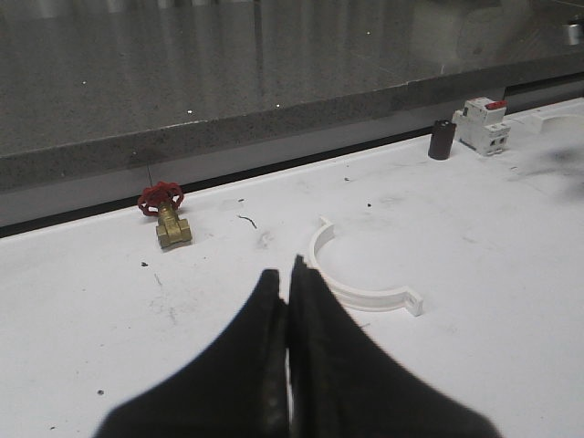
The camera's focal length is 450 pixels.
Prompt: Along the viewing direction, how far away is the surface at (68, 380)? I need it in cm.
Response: 35.9

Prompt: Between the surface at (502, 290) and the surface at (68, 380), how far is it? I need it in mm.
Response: 393

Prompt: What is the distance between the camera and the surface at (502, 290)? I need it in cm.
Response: 43.7

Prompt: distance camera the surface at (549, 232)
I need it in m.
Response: 0.511

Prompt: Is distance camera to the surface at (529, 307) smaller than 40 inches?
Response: Yes

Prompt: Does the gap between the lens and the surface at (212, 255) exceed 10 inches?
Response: Yes

